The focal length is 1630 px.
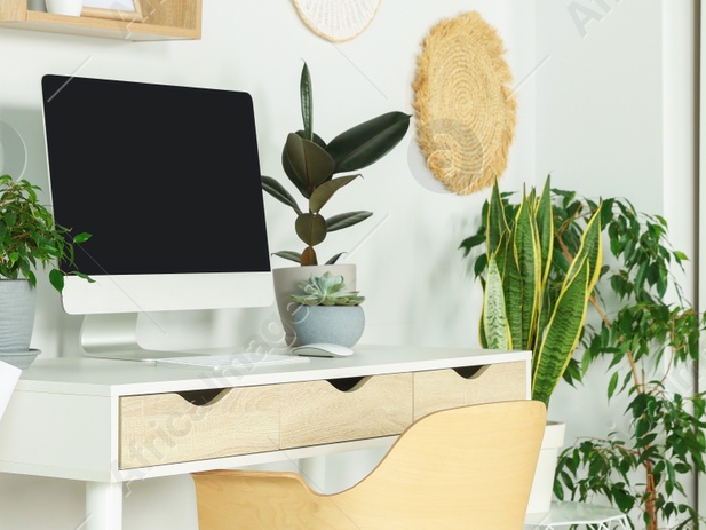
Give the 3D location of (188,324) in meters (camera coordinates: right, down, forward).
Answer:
(-0.34, 0.12, 3.35)

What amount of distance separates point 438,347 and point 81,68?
3.65 feet

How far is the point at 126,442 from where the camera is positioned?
2.37m

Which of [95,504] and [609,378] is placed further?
[609,378]

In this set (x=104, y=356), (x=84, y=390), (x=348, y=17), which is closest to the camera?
(x=84, y=390)

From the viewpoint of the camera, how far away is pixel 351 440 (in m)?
2.81

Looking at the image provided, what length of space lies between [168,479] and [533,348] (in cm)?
92

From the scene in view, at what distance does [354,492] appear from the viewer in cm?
249

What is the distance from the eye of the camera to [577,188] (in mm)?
4292

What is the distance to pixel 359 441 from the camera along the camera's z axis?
283 cm

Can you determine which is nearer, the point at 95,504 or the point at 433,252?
the point at 95,504

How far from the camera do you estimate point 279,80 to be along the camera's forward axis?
3564 mm

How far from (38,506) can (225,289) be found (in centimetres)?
55

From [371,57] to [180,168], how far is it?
93 centimetres

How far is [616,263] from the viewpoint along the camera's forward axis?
162 inches

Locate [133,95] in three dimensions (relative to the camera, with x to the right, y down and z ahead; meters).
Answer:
(-0.40, -0.31, 2.97)

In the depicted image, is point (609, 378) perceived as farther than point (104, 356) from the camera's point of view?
Yes

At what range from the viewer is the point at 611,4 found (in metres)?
4.21

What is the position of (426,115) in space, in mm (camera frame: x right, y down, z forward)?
(172, -355, 3946)

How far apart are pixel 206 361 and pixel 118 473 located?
473 mm

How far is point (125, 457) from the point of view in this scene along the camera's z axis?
2.37 meters

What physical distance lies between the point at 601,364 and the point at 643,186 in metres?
0.46

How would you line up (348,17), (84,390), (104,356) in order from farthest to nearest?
(348,17) → (104,356) → (84,390)
